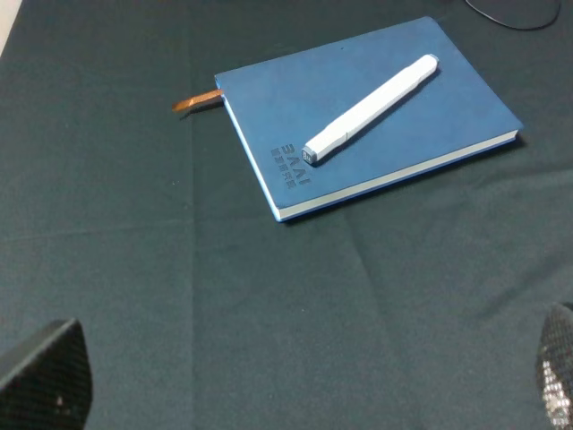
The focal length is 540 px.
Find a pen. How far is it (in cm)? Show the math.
Location: (372, 109)
Endpoints: (363, 98), (377, 116)
Span in pixels = sqrt((377 - 363)^2 + (116 - 98)^2) = 23 px
True span ≈ 1.8 cm
Distance = focal length * true span / span in pixels = 540 * 1.8 / 23 = 42.3 cm
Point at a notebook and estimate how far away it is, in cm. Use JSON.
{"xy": [295, 99], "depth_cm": 44.5}
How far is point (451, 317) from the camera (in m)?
0.36
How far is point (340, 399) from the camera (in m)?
0.33
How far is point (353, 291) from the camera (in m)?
0.37
